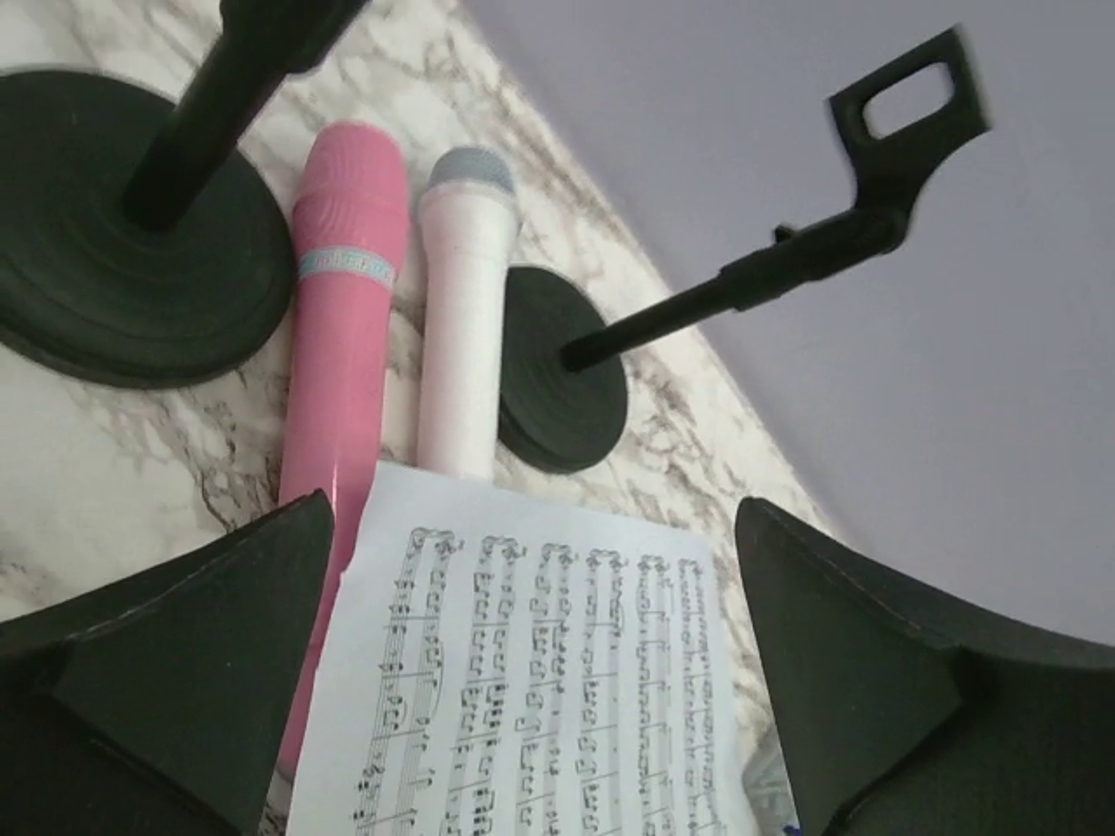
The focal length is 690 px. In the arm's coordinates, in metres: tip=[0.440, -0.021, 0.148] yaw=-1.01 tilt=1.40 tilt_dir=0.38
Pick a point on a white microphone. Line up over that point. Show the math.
White microphone: pixel (466, 208)
Where the gripper would land: (258, 600)
Gap right in the image: about 0.041 m
Gap up in the image: about 0.175 m
Image right, in the arm's axes = (cos(yaw), sin(yaw)) = (cos(-1.01), sin(-1.01)) = (0.532, -0.847)
Image up, in the arm's axes = (-sin(yaw), cos(yaw)) = (0.847, 0.532)
Move = gap right * image right + gap up * image up = 0.041 * (0.532, -0.847) + 0.175 * (0.847, 0.532) = (0.170, 0.058) m
Target = tip + move = (0.440, -0.021) + (0.170, 0.058) = (0.610, 0.037) m
Distance to move = sqrt(0.170^2 + 0.058^2) = 0.180 m
Lined up already (within 0.02 m)? 0.180 >= 0.02, so no
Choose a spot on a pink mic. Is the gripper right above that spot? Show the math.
Pink mic: pixel (351, 222)
Where the gripper would land: (258, 600)
Gap right in the image: about -0.010 m, ignoring height (the point only appears right of the landing spot because of the viewpoint)
Gap up in the image: about 0.134 m
Image right, in the arm's axes = (cos(yaw), sin(yaw)) = (cos(-1.01), sin(-1.01)) = (0.532, -0.847)
Image up, in the arm's axes = (-sin(yaw), cos(yaw)) = (0.847, 0.532)
Move = gap right * image right + gap up * image up = -0.010 * (0.532, -0.847) + 0.134 * (0.847, 0.532) = (0.108, 0.080) m
Target = tip + move = (0.440, -0.021) + (0.108, 0.080) = (0.548, 0.059) m
Distance to move = sqrt(0.108^2 + 0.080^2) = 0.134 m
Lined up (within 0.02 m)? 0.134 >= 0.02, so no
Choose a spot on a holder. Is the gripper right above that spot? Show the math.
Holder: pixel (563, 391)
Where the gripper would land: (258, 600)
Gap right in the image: about 0.128 m
Gap up in the image: about 0.123 m
Image right, in the arm's axes = (cos(yaw), sin(yaw)) = (cos(-1.01), sin(-1.01)) = (0.532, -0.847)
Image up, in the arm's axes = (-sin(yaw), cos(yaw)) = (0.847, 0.532)
Move = gap right * image right + gap up * image up = 0.128 * (0.532, -0.847) + 0.123 * (0.847, 0.532) = (0.172, -0.043) m
Target = tip + move = (0.440, -0.021) + (0.172, -0.043) = (0.612, -0.064) m
Distance to move = sqrt(0.172^2 + (-0.043)^2) = 0.177 m
Lined up (within 0.02 m)? 0.177 >= 0.02, so no
